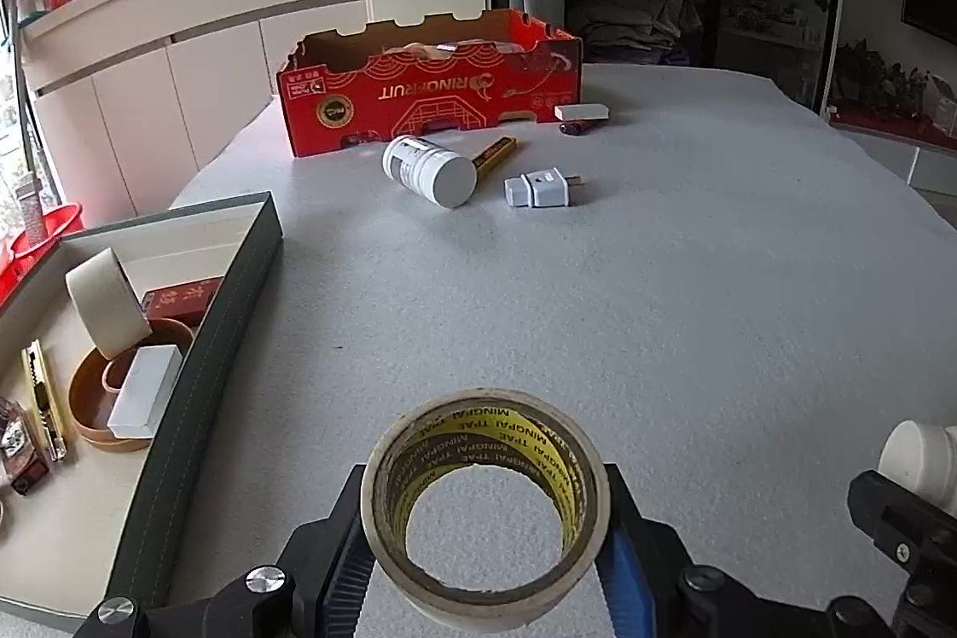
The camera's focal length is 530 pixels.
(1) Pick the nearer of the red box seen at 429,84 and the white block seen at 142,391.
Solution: the white block
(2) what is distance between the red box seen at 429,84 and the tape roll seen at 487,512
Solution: 39.8 centimeters
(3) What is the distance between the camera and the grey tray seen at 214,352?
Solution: 23.3 centimeters
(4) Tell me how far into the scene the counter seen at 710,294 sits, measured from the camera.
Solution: 28.2 centimeters
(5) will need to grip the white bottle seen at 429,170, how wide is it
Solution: 3.7 centimeters
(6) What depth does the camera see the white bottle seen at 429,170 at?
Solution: 34.2 centimeters
